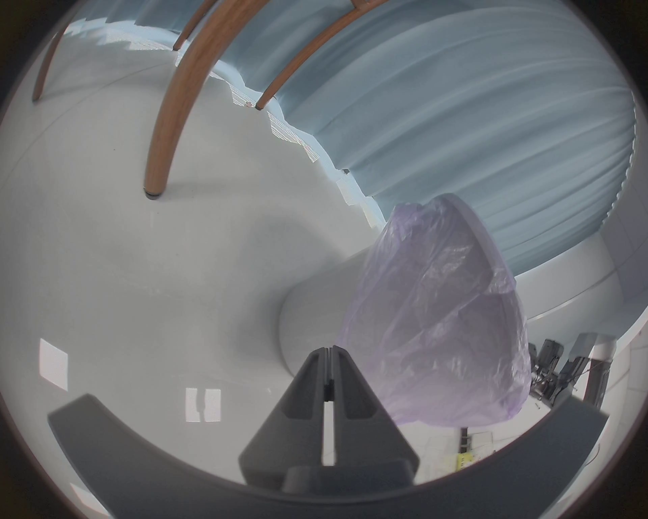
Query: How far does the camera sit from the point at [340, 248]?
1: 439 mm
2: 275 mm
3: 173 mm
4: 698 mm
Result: 1
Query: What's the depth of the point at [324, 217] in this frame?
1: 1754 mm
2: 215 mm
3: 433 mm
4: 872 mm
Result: 3
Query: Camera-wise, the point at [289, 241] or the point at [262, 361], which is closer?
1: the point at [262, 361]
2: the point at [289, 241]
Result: 1
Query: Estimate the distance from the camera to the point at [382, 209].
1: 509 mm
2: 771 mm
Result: 2
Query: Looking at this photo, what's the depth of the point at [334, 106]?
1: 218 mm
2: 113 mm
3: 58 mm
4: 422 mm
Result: 4
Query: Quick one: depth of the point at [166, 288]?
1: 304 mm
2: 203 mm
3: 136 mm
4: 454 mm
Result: 3
